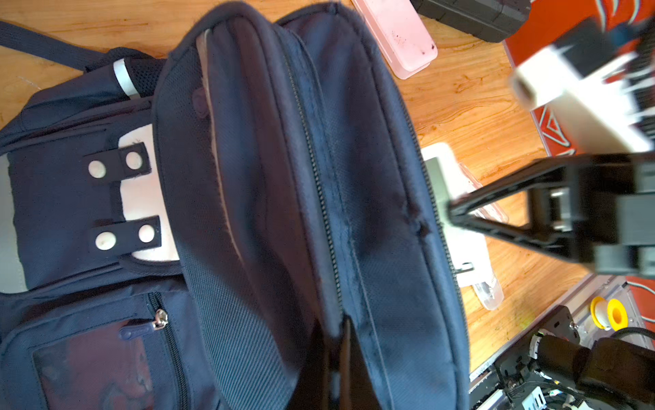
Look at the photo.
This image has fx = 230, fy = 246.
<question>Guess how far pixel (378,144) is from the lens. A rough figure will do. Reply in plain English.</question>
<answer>The depth of pixel (378,144) is 9 centimeters.</answer>
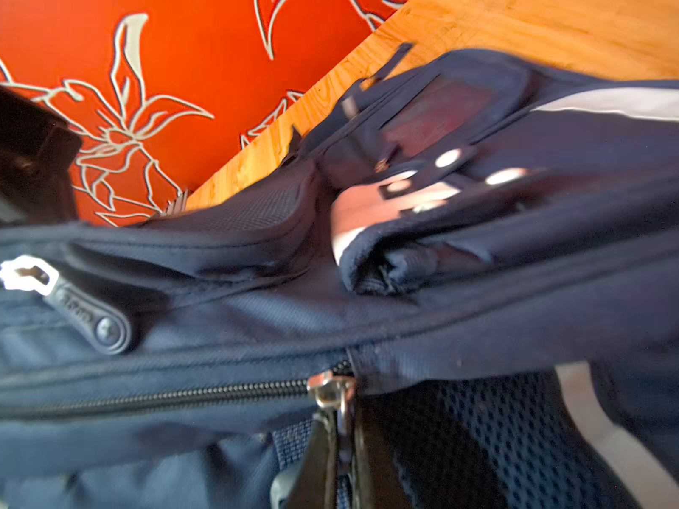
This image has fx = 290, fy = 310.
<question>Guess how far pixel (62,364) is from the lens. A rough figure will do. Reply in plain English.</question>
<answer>The depth of pixel (62,364) is 10 centimeters.</answer>
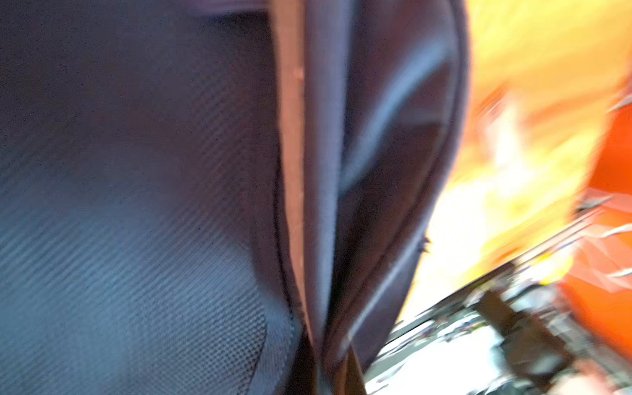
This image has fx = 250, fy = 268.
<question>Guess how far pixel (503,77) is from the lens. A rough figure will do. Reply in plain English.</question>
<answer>The depth of pixel (503,77) is 26 centimeters.</answer>
